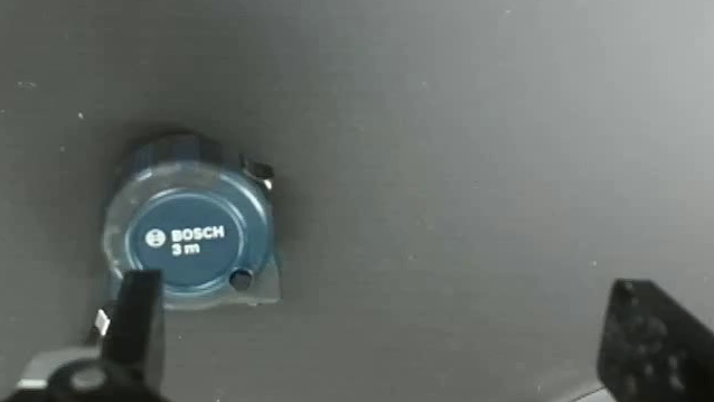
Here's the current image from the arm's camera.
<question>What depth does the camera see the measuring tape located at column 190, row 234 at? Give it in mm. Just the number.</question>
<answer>266</answer>
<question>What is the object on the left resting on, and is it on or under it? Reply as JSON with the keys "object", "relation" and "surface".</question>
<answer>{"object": "tape measure", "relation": "on", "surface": "dark grey surface"}</answer>
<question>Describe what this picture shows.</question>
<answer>A blue and grey Bosch tape measure lies on a plain dark grey surface, with dark gripper fingers visible at the lower left and lower right edges.</answer>
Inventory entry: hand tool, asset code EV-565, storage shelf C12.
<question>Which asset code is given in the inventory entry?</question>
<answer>The asset code is EV-565.</answer>
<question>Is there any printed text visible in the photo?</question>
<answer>Yes, there is printed text visible in the photo.</answer>
